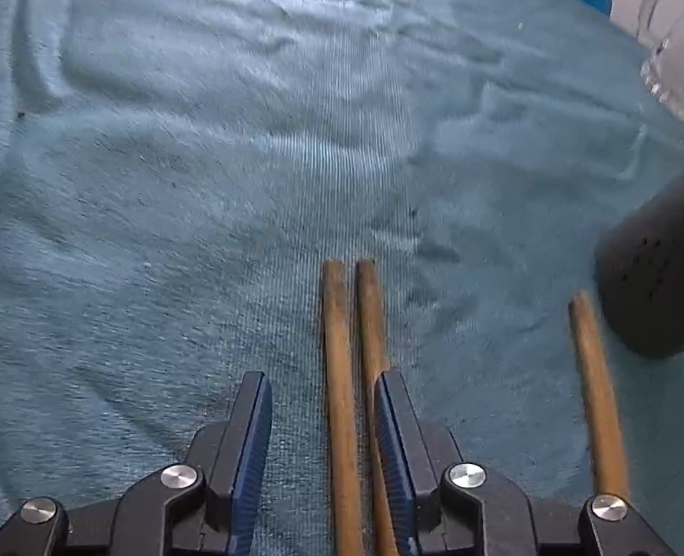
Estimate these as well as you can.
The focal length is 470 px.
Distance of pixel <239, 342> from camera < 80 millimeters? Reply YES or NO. NO
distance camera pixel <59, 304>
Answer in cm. 13.0 centimeters
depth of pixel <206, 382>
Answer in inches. 5.3 inches
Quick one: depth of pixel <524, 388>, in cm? 17.0 centimeters
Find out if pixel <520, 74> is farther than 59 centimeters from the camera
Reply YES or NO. NO
